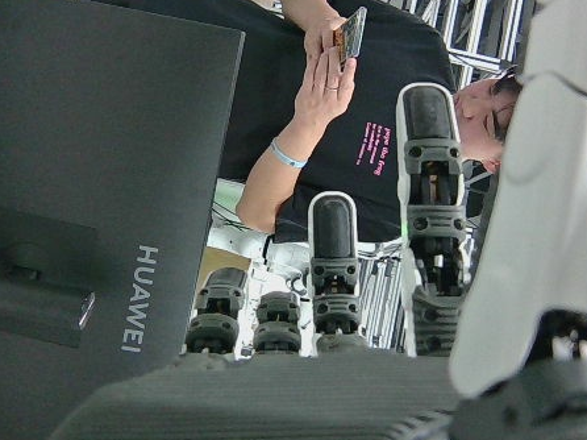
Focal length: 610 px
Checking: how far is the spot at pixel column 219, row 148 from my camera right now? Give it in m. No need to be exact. Depth: 0.57 meters.
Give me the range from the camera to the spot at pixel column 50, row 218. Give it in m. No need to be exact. 0.58 meters.
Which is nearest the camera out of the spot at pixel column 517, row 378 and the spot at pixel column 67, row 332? The spot at pixel column 517, row 378 is closer to the camera.
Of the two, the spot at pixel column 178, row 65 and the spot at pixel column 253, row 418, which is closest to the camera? the spot at pixel column 253, row 418
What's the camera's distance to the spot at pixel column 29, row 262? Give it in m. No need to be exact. Maybe 0.59 meters.
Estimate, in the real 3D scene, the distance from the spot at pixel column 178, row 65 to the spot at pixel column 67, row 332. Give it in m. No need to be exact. Around 0.28 meters, point to point.
